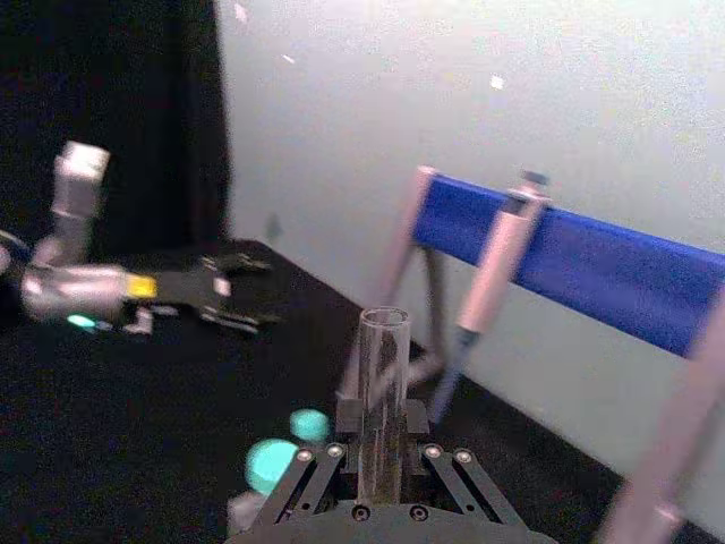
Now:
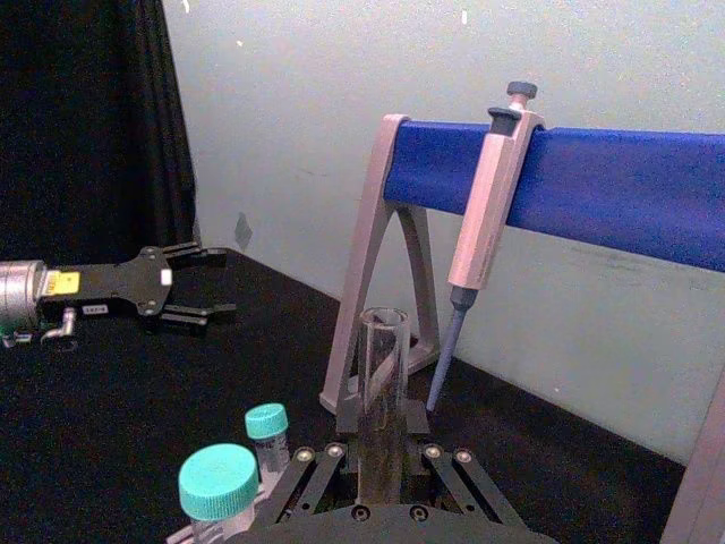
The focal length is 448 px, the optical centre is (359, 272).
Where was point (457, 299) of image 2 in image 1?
[465, 337]
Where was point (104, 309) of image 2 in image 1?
[172, 312]
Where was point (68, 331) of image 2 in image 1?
[144, 329]
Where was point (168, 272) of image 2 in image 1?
[225, 284]
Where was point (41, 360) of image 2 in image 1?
[99, 340]
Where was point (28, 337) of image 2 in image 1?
[109, 327]
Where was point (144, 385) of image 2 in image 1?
[189, 372]
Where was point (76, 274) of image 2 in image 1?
[150, 280]
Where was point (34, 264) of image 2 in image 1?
[117, 269]
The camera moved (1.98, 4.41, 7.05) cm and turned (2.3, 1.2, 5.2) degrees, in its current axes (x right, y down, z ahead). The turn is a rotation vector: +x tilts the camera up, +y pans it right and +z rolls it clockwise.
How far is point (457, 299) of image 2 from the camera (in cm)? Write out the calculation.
In image 1: (465, 337)
Lens distortion: small
Without the rotation = (465, 337) rotated by (-2.3, -1.2, -5.2) degrees = (462, 346)
Parallax in y = 346 − 299 = 47 px
Pixels from centre = 346 − 272 = 74 px
Depth = (focal length × move down − pixels from centre × move ahead) ÷ parallax = (448 × 4.41 − 74 × 7.05) ÷ 47 = (1975.68 − 521.7) ÷ 47 = 1453.98 ÷ 47 = 30.9 cm
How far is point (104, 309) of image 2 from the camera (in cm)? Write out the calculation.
In image 1: (172, 312)
Lens distortion: small
Without the rotation = (172, 312) rotated by (-2.3, -1.2, -5.2) degrees = (165, 348)
Parallax in x = 165 − 104 = 61 px
Pixels from centre = 165 − 359 = -194 px
Depth = (focal length × move right − pixels from centre × move ahead) ÷ parallax = (448 × 1.98 − (-194) × 7.05) ÷ 61 = (887.04 − (-1367.7)) ÷ 61 = 2254.74 ÷ 61 = 37.0 cm
